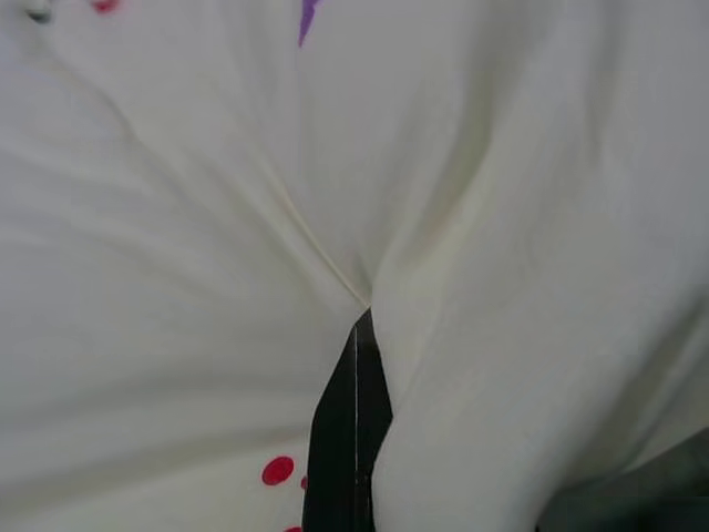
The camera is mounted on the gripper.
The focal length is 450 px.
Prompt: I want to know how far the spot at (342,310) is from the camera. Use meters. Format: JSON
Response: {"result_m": 0.108}

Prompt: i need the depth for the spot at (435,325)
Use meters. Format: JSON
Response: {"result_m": 0.074}

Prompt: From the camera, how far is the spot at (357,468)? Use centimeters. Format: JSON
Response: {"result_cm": 6.5}

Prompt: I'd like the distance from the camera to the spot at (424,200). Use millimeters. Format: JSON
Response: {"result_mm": 82}

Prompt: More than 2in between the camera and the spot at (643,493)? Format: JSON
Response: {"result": true}

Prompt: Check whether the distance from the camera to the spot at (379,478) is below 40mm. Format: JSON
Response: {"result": false}

